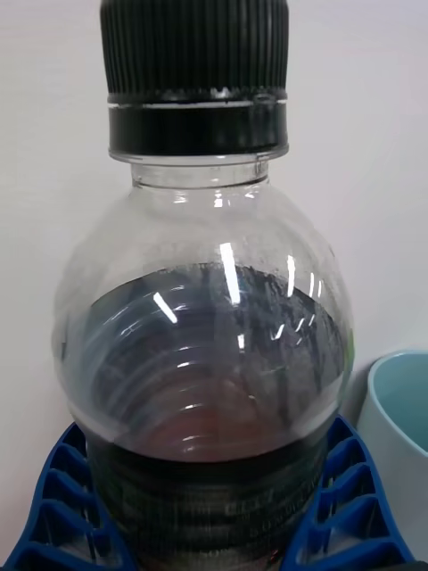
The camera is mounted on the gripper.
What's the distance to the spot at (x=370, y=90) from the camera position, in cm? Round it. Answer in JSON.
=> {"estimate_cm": 22}
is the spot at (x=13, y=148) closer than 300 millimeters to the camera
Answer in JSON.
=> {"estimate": true}
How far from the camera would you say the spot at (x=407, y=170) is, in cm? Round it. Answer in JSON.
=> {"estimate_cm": 26}
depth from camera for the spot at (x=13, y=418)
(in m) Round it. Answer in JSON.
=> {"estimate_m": 0.20}
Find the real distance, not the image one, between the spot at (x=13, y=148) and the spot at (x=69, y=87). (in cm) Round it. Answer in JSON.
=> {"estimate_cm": 4}
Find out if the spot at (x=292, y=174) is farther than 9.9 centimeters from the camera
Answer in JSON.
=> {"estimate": true}
